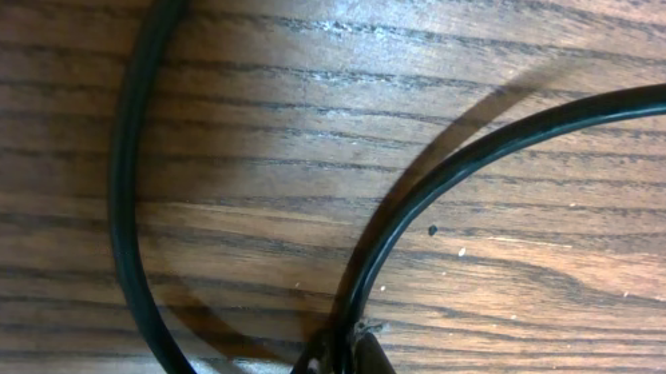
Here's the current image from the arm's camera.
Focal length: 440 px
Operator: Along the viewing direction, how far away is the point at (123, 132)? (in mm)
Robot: 71 mm
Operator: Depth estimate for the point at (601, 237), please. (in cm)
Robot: 10.4 cm
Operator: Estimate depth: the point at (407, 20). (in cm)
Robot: 7.8 cm
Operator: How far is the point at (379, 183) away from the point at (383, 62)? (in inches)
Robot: 0.9 in
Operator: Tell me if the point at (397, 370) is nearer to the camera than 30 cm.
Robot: Yep
